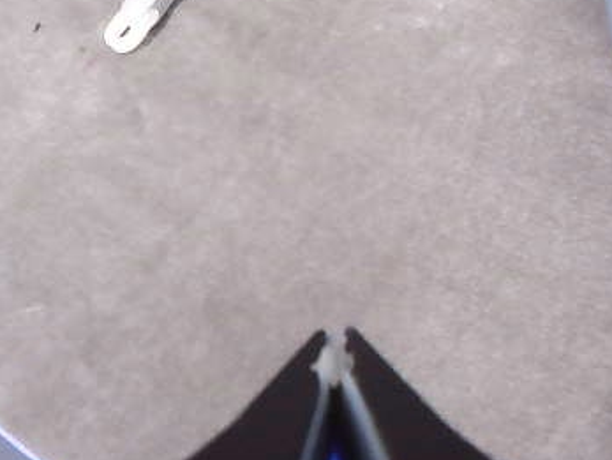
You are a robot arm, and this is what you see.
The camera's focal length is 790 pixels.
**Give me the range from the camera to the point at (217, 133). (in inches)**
13.2

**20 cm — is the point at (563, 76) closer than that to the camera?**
No

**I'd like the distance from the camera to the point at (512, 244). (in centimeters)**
27.7

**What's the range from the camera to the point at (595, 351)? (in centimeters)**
25.5

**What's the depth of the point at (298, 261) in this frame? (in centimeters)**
30.0

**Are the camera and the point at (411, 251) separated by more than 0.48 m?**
No

